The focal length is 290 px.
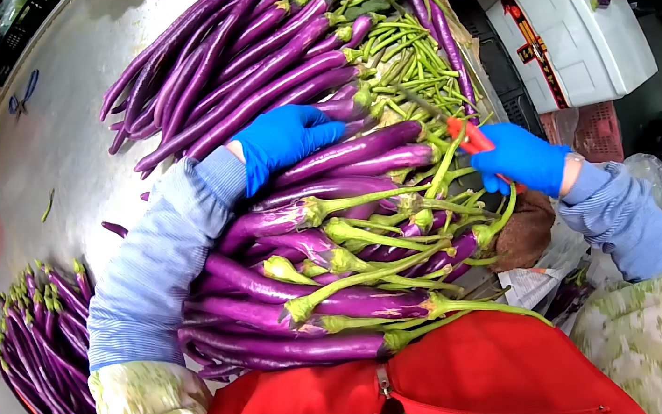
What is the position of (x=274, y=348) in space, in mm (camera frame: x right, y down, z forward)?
(-62, 147, 270)

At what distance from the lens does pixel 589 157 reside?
127.5cm

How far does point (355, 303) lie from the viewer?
0.707 ft

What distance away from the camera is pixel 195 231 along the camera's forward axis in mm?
221

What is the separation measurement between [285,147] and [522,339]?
11.59 inches

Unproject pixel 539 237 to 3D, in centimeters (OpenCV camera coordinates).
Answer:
(33.2, 5.2, 36.8)

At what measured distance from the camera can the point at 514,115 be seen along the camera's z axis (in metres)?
0.73

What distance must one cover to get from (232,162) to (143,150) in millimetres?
294

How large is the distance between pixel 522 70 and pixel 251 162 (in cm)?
102.5

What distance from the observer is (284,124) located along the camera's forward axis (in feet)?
0.86

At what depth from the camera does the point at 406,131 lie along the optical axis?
0.997 ft

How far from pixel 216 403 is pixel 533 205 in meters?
0.50

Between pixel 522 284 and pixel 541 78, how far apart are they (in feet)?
2.53

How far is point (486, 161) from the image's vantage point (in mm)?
268

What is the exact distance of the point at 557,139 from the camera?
934 mm

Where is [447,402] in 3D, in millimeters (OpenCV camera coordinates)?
(76, 135, 150)

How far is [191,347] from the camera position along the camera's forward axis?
14.60 inches

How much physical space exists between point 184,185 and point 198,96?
0.21 meters
